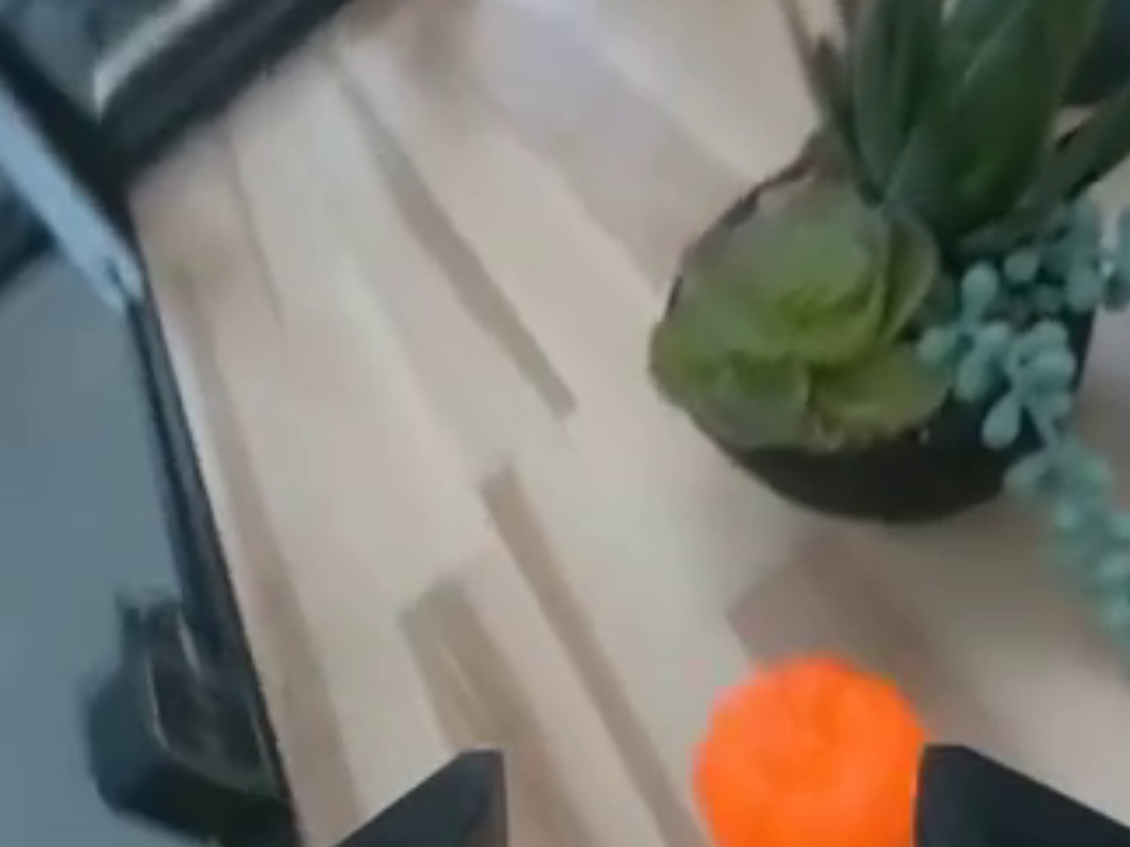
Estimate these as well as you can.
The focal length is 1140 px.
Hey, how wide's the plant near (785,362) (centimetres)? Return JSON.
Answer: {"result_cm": 5.4}
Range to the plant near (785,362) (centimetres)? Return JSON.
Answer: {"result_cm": 24.3}
